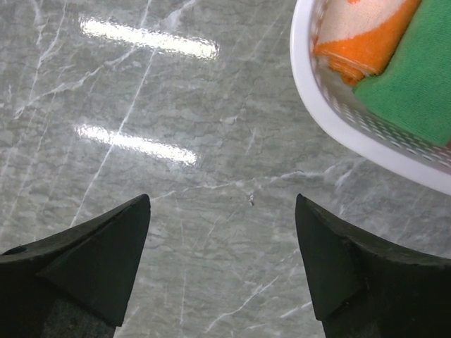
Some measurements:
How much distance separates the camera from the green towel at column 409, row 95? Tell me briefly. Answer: 18 cm.
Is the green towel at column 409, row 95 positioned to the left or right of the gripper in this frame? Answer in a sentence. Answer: That's right.
